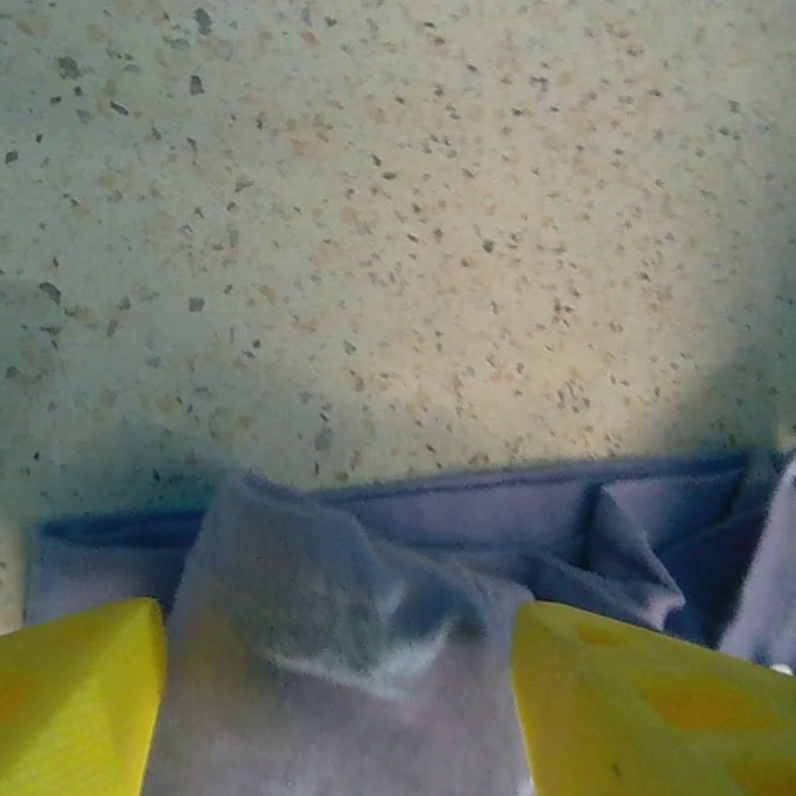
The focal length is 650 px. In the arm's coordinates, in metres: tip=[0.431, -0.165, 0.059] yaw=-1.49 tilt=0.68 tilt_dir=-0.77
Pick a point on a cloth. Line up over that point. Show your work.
Cloth: pixel (340, 626)
Going straight down, the gripper lands at: (331, 630)
Offset right in the image ≈ 0.002 m
Offset up in the image ≈ 0.000 m
Image right, in the arm's axes = (cos(yaw), sin(yaw)) = (cos(-1.49), sin(-1.49)) = (0.081, -0.997)
Image up, in the arm's axes = (-sin(yaw), cos(yaw)) = (0.997, 0.081)
Move = offset right × image right + offset up × image up = 0.002 × (0.081, -0.997) + 0.000 × (0.997, 0.081) = (0.000, -0.002) m
Goal = tip + move = (0.431, -0.165) + (0.000, -0.002) = (0.431, -0.167) m
Distance to move = √(0.000² + (-0.002)²) = 0.002 m
Lined up before the move (within 0.02 m)? 0.002 < 0.02, so yes
